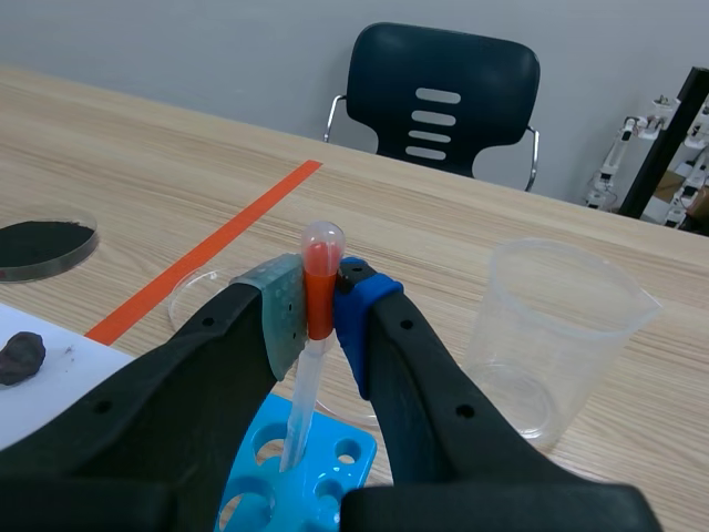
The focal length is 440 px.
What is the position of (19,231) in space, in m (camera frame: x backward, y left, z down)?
(-0.344, 0.276, -0.026)

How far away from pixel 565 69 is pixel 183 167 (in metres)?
1.362

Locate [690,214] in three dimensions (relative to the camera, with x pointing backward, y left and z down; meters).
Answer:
(-1.673, -1.288, -0.192)

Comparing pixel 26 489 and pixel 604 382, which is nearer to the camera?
pixel 26 489

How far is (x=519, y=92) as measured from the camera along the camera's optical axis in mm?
1019

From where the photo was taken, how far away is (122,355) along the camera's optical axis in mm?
263

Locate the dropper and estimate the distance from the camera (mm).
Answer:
[321,269], 113 mm

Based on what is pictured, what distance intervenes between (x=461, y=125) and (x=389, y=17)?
0.350 metres

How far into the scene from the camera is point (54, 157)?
455 millimetres

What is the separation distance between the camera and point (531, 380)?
0.212m

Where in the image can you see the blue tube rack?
(342, 490)

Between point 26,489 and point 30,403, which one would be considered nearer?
point 26,489

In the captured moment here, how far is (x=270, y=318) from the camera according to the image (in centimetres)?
10.1

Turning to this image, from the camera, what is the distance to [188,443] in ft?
0.244

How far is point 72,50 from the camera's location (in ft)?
3.699

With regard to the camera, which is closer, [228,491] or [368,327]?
[368,327]

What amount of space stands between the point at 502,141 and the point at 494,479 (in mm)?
1158

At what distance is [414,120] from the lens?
112.4 cm

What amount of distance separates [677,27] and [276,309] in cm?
172.4
